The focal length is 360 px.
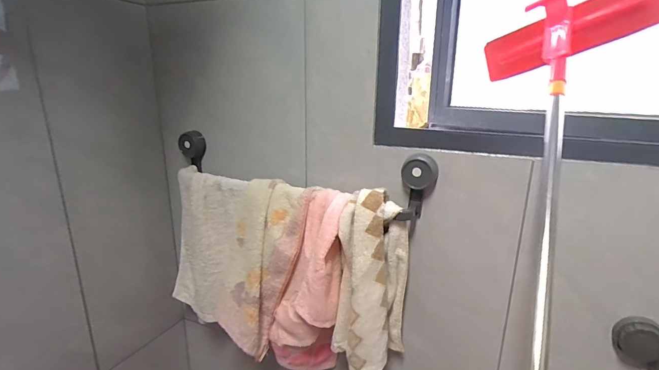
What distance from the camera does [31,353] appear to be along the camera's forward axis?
72.4cm

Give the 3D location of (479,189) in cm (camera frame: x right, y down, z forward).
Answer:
(25.5, 0.8, 61.1)

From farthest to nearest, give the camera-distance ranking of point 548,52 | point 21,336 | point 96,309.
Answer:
1. point 96,309
2. point 21,336
3. point 548,52

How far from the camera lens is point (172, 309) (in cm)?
104.6

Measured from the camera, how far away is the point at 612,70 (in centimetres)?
59.5

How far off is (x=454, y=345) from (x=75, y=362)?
2.670ft

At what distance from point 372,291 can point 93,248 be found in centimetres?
69.7

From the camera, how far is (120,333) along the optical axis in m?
0.90

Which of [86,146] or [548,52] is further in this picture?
[86,146]

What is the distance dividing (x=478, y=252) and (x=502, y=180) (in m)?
0.14

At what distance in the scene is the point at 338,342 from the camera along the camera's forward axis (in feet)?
2.27

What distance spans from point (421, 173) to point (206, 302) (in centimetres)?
59.7

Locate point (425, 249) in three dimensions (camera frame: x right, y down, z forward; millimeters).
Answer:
(183, 123, 686)

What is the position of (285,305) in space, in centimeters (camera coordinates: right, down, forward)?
(-8.8, 24.3, 73.0)

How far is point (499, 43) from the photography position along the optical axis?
74.4cm

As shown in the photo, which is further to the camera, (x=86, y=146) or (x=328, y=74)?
(x=86, y=146)

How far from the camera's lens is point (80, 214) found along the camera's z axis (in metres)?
0.87

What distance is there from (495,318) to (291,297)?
0.38 meters

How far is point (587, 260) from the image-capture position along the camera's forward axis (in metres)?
0.57

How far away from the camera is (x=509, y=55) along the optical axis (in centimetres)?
73.1

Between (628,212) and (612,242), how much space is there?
5.2 centimetres

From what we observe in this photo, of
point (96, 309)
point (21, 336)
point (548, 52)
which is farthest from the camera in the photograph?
point (96, 309)
